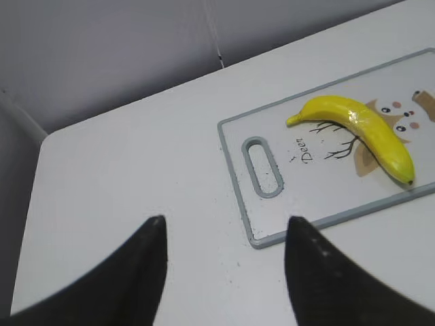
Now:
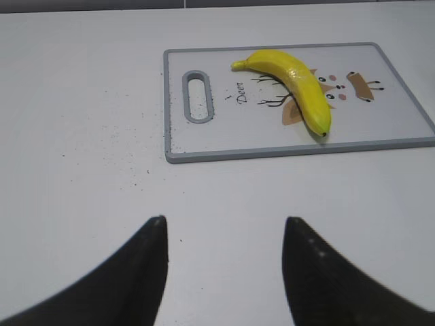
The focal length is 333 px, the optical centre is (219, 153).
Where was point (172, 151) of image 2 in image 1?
[255, 237]
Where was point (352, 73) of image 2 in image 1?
[417, 92]
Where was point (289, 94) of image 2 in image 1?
[355, 137]
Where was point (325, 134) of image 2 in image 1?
[411, 181]
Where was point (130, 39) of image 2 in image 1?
[182, 120]
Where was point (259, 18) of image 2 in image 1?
[298, 56]
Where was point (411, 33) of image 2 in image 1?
out of view
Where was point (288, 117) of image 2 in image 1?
[362, 166]
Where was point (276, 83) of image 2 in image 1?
[337, 128]
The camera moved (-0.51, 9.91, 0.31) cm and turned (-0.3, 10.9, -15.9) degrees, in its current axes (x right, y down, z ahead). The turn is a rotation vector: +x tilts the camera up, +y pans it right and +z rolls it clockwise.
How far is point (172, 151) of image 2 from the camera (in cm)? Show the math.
Match in image 1: (255, 237)
Lens distortion: small
With the camera's turn undone = (255, 237) rotated by (0.3, -10.9, 15.9) degrees = (168, 233)
Parallax in y = 233 − 151 = 82 px
Pixels from centre = 233 − 153 = 80 px
Depth = (focal length × move down − pixels from centre × move ahead) / parallax = (333 × 9.91 − 80 × 0.31) / 82 = (3300.03 − 24.8) / 82 = 3275.23 / 82 = 39.9 cm
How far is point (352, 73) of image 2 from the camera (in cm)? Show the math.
Match in image 1: (417, 92)
Lens distortion: small
With the camera's turn undone = (417, 92) rotated by (0.3, -10.9, 15.9) degrees = (348, 139)
Parallax in y = 139 − 73 = 66 px
Pixels from centre = 139 − 153 = -14 px
Depth = (focal length × move down − pixels from centre × move ahead) / parallax = (333 × 9.91 − (-14) × 0.31) / 66 = (3300.03 − (-4.34)) / 66 = 3304.37 / 66 = 50.1 cm
